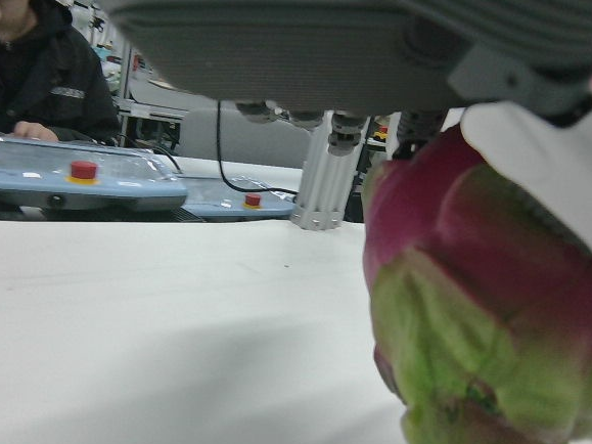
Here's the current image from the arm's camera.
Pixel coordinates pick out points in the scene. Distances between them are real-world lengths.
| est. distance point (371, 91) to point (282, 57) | 21 mm |
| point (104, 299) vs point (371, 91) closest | Point (371, 91) |
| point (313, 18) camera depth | 79 mm |
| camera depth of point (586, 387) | 98 mm |
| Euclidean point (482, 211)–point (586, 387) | 43 mm |
